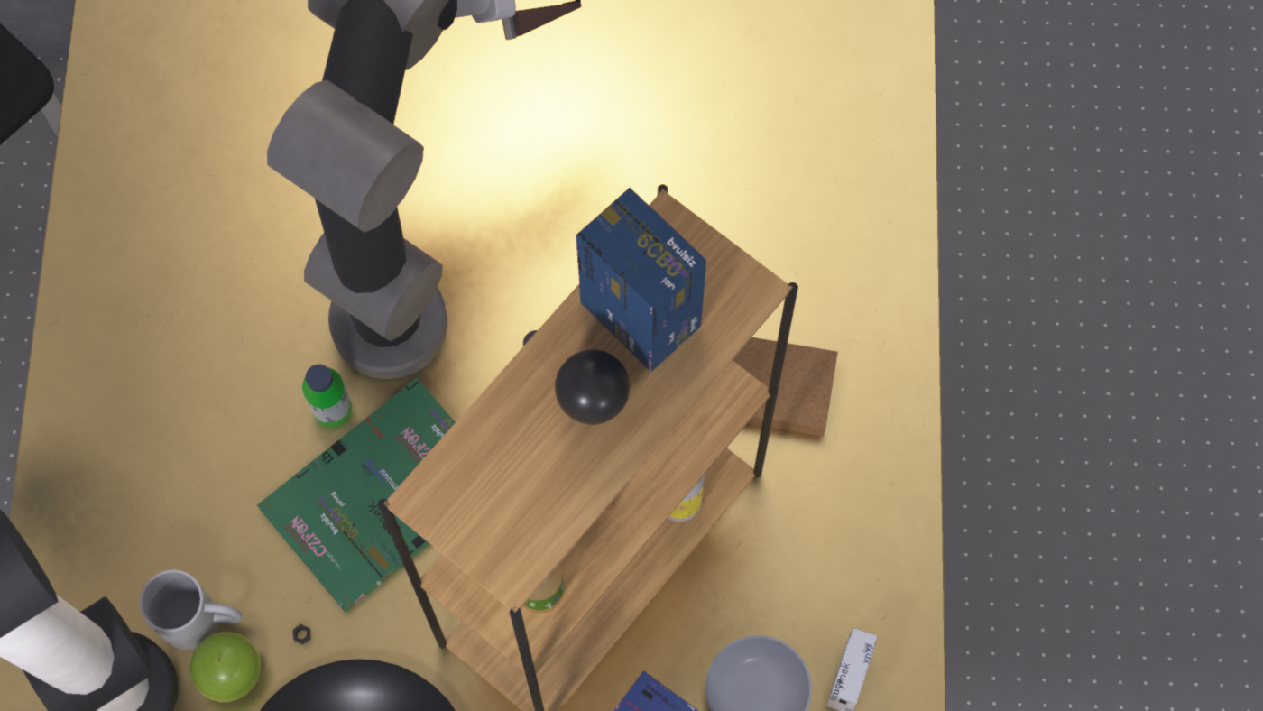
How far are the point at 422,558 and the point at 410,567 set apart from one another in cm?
41.6

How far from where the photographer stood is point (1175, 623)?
11.208ft

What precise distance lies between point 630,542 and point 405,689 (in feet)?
1.329

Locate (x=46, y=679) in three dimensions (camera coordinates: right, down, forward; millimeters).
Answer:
(-583, 323, 2195)

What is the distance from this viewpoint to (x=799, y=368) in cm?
261.1

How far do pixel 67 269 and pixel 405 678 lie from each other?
666 mm

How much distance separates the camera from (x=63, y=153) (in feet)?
8.980

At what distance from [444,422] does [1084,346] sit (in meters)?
1.354

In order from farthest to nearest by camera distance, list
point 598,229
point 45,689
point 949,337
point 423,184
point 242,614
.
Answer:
point 949,337, point 423,184, point 242,614, point 45,689, point 598,229

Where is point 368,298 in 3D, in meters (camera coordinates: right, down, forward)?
(-0.292, -0.064, 2.447)

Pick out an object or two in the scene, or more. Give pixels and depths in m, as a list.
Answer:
- book (349,494): 2.579 m
- box (852,670): 2.450 m

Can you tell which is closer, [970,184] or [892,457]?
[892,457]

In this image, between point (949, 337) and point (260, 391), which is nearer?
point (260, 391)

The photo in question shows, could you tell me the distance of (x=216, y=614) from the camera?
252.0cm

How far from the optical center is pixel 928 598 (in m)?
2.553

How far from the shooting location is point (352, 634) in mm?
2541

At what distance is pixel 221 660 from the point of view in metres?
2.458

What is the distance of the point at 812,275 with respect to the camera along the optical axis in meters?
2.682
